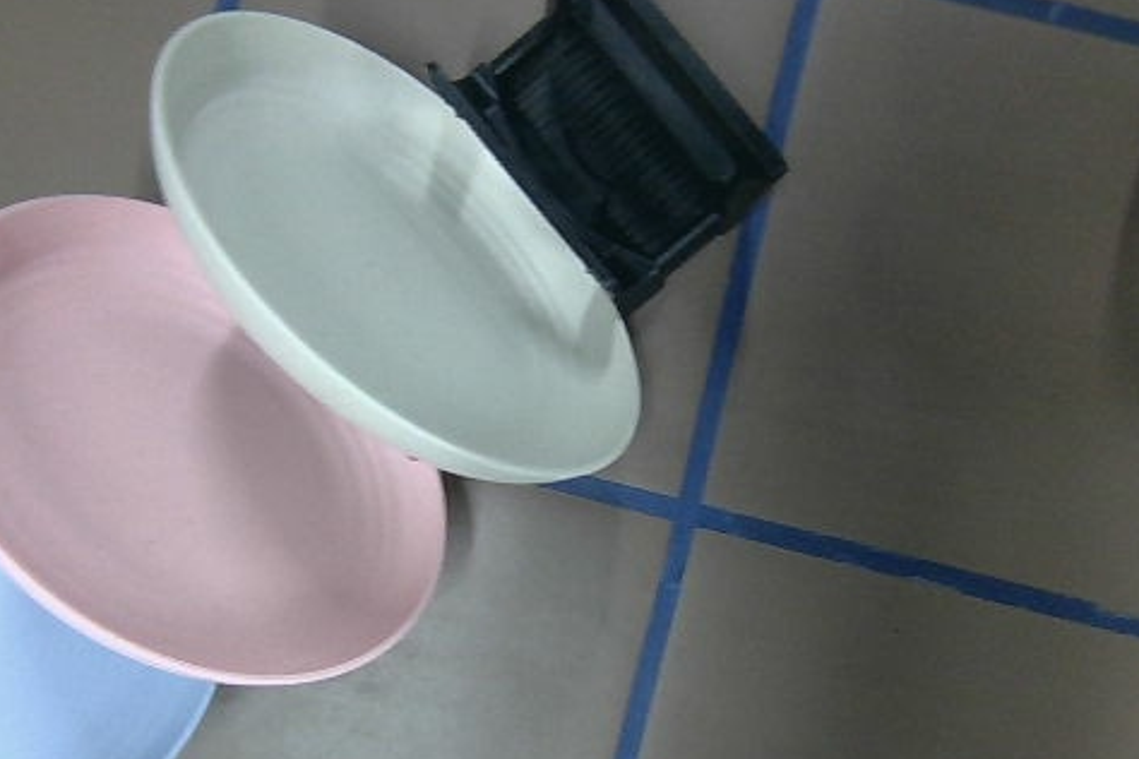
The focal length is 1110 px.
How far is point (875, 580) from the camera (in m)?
0.479
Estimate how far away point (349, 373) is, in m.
0.346
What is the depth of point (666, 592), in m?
0.483
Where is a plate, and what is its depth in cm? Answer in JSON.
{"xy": [349, 217], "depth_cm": 40.9}
